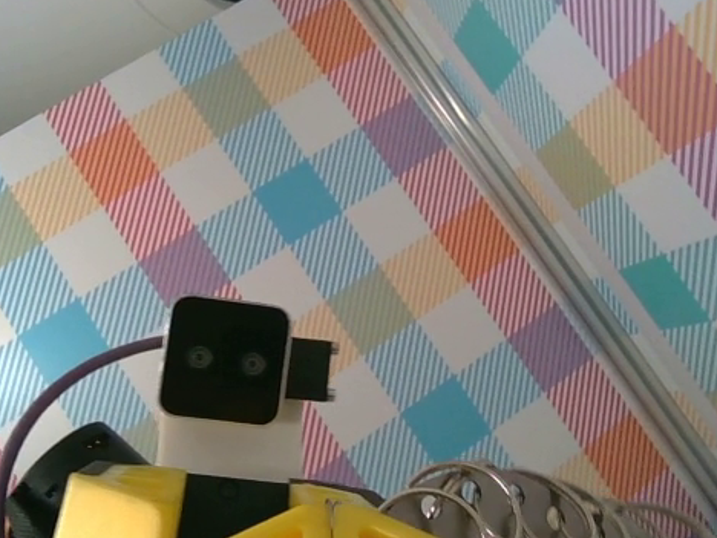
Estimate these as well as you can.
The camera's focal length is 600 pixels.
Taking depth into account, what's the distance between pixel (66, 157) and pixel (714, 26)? 71.9 cm
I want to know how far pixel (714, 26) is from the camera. 48.6 cm
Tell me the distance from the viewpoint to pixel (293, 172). 81.7 cm
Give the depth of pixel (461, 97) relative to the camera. 84.2 cm
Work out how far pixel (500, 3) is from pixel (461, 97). 17.4 cm
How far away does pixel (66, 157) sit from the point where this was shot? 78.0 cm
